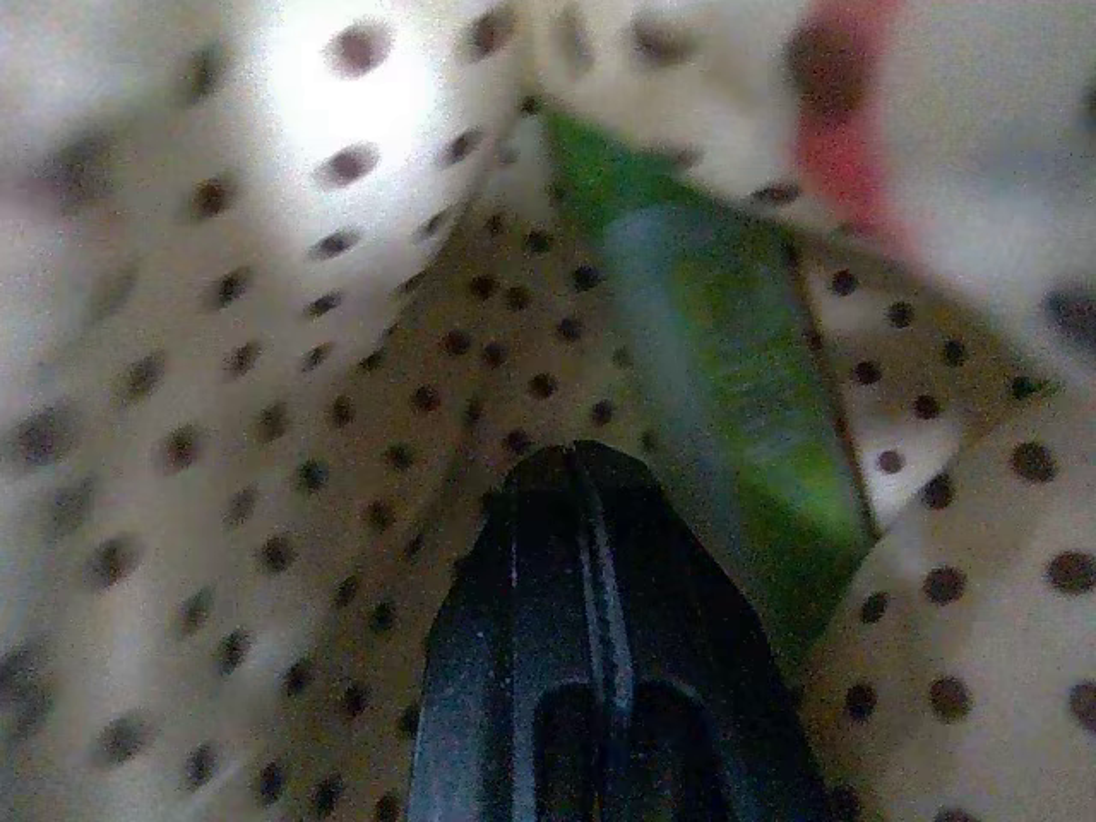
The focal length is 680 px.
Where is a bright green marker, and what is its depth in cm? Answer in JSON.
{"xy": [726, 379], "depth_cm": 9.5}
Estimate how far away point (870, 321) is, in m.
0.098
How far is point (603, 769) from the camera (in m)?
0.059
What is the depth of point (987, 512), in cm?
8.3
